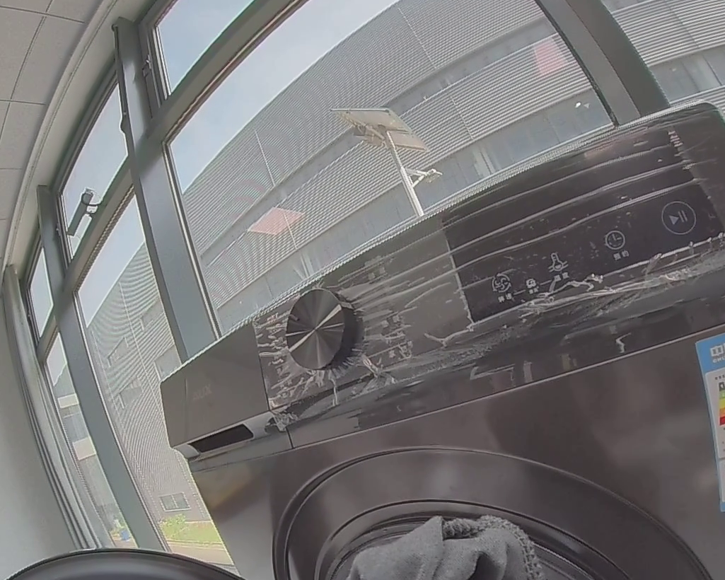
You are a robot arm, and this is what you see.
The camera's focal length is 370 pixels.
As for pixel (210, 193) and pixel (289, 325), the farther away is pixel (210, 193).
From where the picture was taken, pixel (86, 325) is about 2.26 metres away.
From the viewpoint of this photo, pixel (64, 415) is 2.68 metres away.
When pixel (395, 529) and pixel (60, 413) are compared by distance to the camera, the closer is pixel (395, 529).
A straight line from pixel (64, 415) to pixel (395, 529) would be 3.73 metres long.
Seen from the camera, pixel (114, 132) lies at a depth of 1.85 metres.
